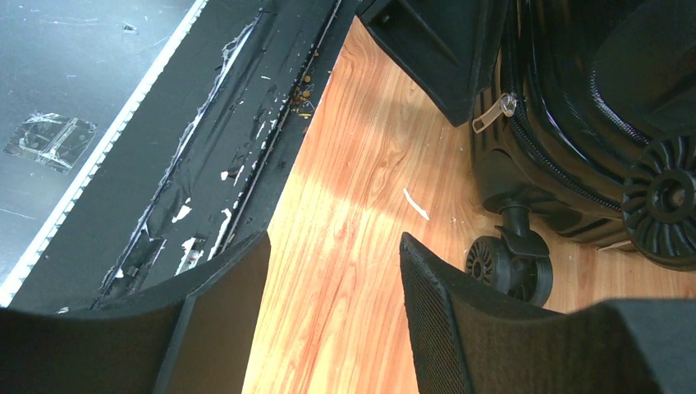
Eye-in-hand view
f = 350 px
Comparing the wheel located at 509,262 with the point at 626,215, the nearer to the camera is the point at 626,215.
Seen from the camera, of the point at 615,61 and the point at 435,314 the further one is the point at 615,61.
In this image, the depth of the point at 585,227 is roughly twenty-five centimetres.
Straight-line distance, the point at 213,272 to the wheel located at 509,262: twenty-one centimetres.
